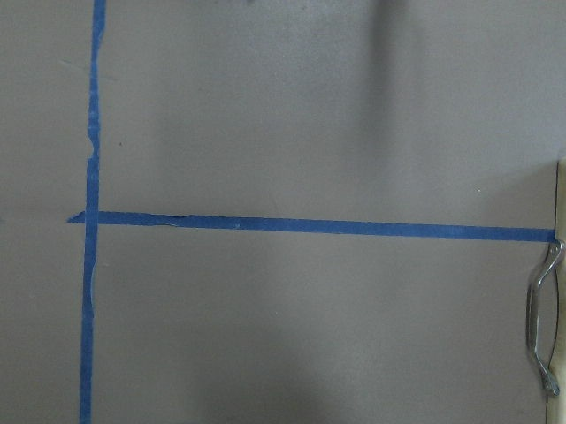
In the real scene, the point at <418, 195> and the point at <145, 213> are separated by 21.0 centimetres, point to point.
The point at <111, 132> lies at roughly 31.4 centimetres from the camera.
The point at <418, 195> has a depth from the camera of 31.2 centimetres.
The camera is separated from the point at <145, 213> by 31.6 centimetres.
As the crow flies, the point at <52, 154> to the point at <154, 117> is 8.4 centimetres.
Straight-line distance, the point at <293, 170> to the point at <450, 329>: 17.3 centimetres.
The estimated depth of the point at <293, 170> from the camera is 31.3 centimetres.
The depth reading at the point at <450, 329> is 31.5 centimetres.
